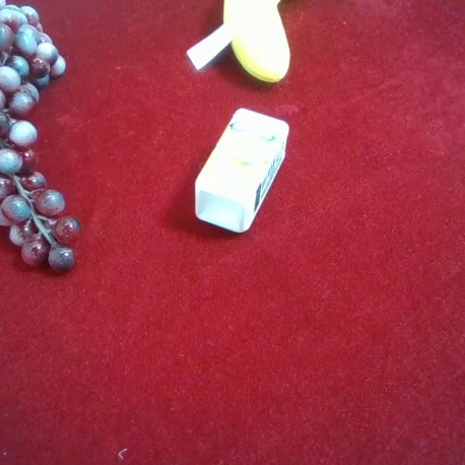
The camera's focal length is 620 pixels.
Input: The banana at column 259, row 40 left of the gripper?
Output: nope
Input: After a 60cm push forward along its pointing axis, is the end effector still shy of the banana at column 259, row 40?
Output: nope
